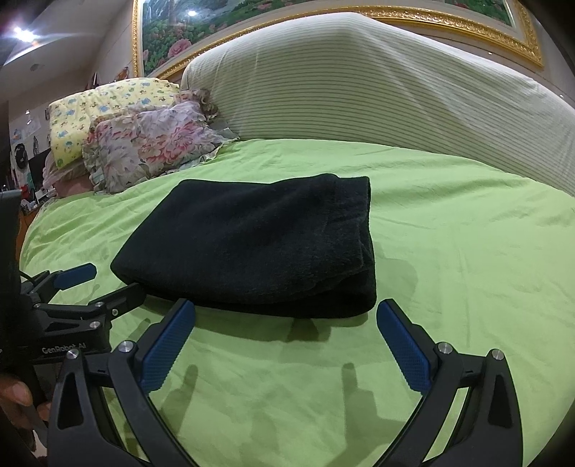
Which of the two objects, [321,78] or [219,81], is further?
[219,81]

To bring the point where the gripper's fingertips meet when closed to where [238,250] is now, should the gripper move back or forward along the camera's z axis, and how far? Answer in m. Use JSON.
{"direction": "forward", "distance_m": 0.039}

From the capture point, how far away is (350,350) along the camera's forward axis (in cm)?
14.2

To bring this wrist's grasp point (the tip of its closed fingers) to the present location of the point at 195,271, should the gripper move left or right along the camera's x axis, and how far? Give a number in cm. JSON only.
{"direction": "left", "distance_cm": 7.1}

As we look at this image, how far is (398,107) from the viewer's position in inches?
14.86

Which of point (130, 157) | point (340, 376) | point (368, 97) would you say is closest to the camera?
point (340, 376)

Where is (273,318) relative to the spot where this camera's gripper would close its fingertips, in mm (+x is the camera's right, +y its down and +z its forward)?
(-11, 30, 45)

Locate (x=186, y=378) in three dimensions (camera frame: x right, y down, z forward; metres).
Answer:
(-0.075, 0.106, 0.130)

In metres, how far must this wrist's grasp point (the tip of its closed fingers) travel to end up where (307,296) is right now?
0.034

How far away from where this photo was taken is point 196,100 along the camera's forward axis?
1.934 feet

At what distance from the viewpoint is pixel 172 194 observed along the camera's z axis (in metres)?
0.246

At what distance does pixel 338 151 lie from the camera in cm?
43.9

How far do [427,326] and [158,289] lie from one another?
230 millimetres

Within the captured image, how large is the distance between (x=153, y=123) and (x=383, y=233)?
66.1 cm

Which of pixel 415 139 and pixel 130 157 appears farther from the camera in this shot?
pixel 130 157

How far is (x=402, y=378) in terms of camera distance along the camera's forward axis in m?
0.114

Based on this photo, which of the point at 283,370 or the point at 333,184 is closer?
the point at 283,370

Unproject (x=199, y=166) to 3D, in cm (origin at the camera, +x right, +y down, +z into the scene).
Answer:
(-22.3, -18.3, 52.4)

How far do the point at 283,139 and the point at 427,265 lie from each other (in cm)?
46.0

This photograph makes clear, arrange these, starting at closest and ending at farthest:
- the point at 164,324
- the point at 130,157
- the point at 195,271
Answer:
the point at 164,324 → the point at 195,271 → the point at 130,157

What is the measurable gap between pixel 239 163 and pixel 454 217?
44.0 cm

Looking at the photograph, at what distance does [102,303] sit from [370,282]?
0.189 meters

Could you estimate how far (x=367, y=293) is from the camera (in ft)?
0.487

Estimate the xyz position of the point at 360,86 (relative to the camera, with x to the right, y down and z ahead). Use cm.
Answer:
(16.7, -33.3, 38.8)

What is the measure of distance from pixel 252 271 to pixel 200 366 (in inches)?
3.40

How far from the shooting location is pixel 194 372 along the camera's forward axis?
0.135 metres

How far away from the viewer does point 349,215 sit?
0.526 ft
